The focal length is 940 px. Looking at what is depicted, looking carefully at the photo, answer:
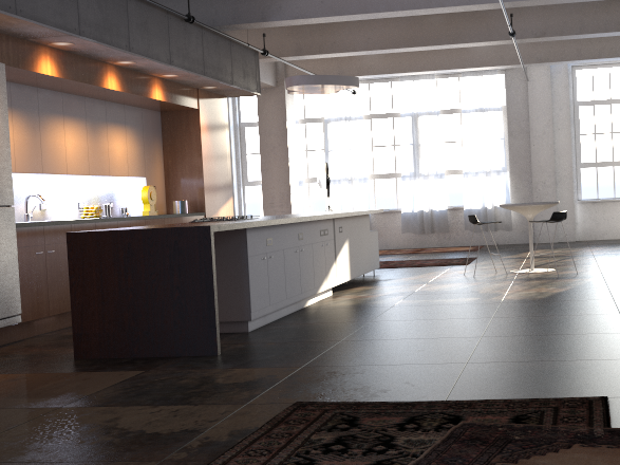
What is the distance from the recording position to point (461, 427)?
419 cm

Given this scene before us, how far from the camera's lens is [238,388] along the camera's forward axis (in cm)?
569

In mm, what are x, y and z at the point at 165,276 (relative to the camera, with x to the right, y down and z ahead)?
(-1061, 325, 7117)

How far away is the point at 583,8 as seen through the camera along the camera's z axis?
1394cm

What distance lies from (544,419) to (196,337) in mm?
3390

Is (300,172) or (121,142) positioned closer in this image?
(121,142)

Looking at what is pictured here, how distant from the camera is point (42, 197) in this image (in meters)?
10.6

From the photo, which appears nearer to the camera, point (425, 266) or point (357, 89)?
point (425, 266)

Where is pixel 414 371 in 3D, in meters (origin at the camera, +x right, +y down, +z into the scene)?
(0.65, 0.87, 5.82)

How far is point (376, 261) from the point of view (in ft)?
43.9

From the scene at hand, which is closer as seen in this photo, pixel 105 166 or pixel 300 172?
pixel 105 166

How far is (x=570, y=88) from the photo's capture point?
64.2 ft

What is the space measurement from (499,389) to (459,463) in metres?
1.52

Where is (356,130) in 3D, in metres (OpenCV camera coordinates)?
(1.03, -2.24, 20.63)

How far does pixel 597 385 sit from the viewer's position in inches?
197

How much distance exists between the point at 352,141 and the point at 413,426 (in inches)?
655

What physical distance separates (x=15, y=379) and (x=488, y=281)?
6.50m

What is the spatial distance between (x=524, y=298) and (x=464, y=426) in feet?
17.8

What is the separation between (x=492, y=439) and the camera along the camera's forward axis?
13.0 feet

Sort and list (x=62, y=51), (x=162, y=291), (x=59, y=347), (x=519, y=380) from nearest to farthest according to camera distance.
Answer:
(x=519, y=380)
(x=162, y=291)
(x=59, y=347)
(x=62, y=51)

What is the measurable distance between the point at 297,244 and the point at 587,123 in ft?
39.3

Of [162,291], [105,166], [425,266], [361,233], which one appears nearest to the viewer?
[162,291]

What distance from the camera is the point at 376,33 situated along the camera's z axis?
14.8 m
